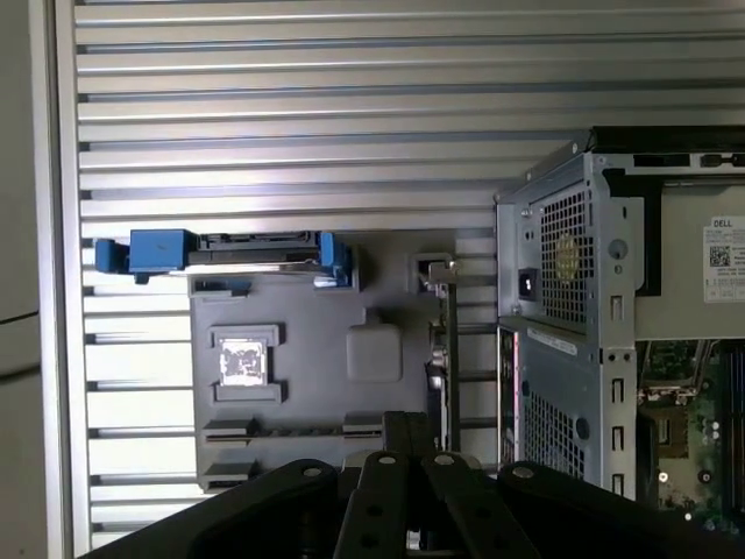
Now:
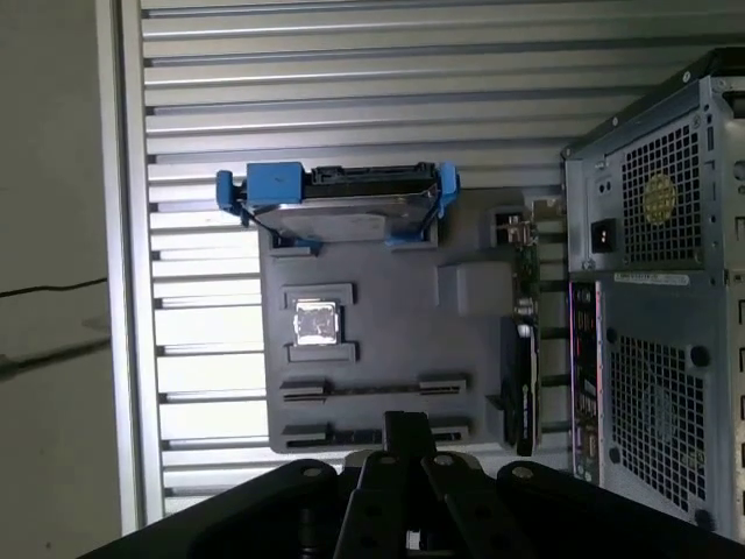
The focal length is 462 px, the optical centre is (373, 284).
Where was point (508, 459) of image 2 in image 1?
hidden
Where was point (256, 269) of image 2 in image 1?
[186, 307]
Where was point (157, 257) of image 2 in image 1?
[90, 293]
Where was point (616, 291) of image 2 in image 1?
[528, 346]
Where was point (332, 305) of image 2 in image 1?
[258, 346]
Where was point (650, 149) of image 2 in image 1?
[560, 207]
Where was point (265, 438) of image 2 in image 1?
[193, 475]
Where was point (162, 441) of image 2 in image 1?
[91, 476]
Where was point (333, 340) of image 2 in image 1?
[259, 381]
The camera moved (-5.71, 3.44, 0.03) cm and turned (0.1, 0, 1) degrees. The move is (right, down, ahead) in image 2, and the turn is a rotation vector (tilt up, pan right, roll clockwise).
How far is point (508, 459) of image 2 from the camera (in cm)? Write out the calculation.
Match in image 1: hidden, so can't triangulate
Depth by eye: about 38.1 cm
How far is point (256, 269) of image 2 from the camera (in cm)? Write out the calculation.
Match in image 1: (186, 307)
Lens distortion: small
With the camera's turn undone = (186, 307) rotated by (-0.1, 0, -1) degrees = (186, 311)
Disparity in x = 186 - 256 = -70 px
Pixels from centre = 186 - 373 = -187 px
Depth = (focal length * move right - pixels from centre * move ahead) / disparity = (462 * (-5.71) - (-187) * 0.03) / (-70) = (-2638.02 - (-5.61)) / (-70) = -2632.41 / (-70) = 37.6 cm
